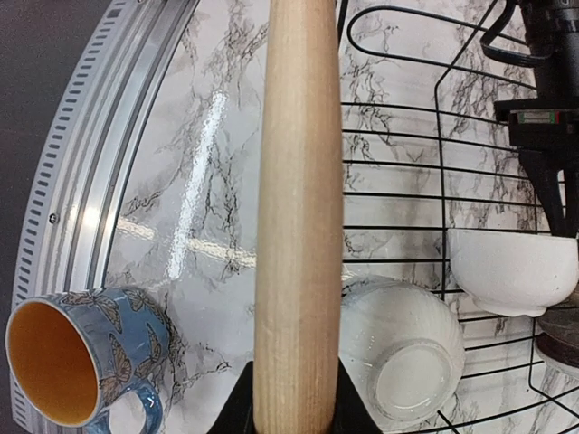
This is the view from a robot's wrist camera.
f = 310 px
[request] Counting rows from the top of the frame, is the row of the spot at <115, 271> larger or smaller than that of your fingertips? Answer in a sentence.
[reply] The row number is smaller for the spot at <115, 271>.
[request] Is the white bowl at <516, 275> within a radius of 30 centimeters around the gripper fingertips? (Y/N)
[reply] Y
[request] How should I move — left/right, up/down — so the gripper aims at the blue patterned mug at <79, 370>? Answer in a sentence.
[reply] Move 16.6 centimeters left and 11.0 centimeters down.
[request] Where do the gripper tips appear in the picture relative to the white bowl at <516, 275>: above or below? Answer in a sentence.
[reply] The gripper tips appear below the white bowl at <516, 275> in the picture.
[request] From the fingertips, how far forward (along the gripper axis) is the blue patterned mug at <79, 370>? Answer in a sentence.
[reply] It's 5.5 centimeters.
